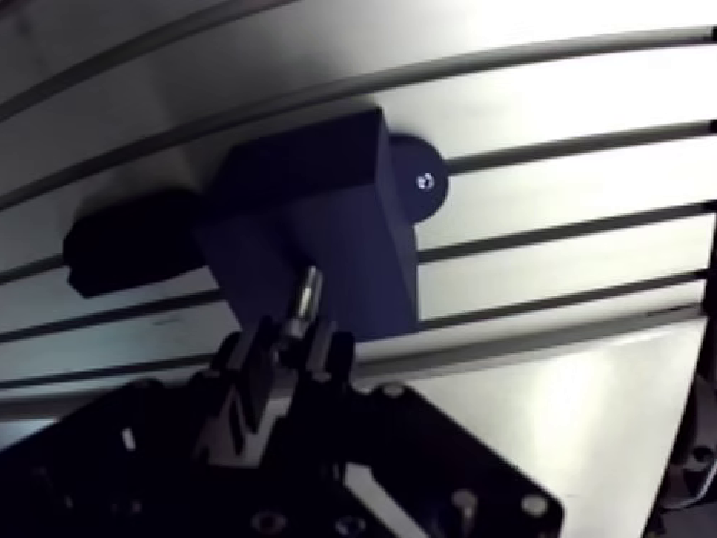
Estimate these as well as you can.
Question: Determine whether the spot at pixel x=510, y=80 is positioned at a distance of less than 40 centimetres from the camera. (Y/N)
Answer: Y

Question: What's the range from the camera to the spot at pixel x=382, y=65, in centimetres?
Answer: approx. 22.9 centimetres

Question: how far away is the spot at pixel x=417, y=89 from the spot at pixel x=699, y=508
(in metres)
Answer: approx. 3.077 metres

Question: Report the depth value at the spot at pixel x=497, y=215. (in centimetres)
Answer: approx. 27.4 centimetres

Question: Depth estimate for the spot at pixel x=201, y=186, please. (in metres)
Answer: approx. 0.274 metres

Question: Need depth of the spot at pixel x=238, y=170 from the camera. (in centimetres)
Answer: approx. 23.1 centimetres

